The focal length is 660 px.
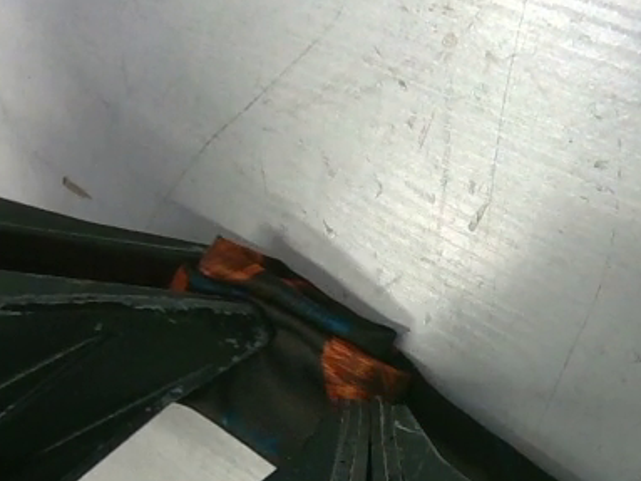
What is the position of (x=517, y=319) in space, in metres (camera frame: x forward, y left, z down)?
(0.142, -0.044, 0.017)

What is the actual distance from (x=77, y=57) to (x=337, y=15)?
8.5 centimetres

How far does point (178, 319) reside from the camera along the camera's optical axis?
148 millimetres

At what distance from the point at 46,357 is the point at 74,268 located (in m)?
0.025

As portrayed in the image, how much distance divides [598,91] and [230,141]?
0.090 m

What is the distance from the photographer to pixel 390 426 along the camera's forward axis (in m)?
0.116

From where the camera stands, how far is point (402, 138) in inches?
5.79

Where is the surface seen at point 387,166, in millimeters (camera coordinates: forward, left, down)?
(151, -15, -16)

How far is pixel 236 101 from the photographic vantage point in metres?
0.169

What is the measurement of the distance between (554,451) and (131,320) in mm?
99

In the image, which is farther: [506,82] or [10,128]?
[10,128]

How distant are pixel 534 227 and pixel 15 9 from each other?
16.2 centimetres

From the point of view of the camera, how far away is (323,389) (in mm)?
158

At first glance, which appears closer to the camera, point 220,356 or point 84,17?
point 220,356

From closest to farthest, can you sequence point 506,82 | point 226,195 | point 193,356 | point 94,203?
1. point 506,82
2. point 193,356
3. point 226,195
4. point 94,203

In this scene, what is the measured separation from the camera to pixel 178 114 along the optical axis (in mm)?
180

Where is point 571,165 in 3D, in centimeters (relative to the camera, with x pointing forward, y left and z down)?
(12.9, -5.0, -1.5)

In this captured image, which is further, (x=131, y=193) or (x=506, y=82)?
(x=131, y=193)

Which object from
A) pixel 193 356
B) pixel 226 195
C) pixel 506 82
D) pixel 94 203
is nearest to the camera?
pixel 506 82

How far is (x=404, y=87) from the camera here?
0.473 ft

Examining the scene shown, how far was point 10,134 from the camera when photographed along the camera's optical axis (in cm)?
22.0

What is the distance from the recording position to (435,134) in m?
0.143

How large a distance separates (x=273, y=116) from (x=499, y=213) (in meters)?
0.060
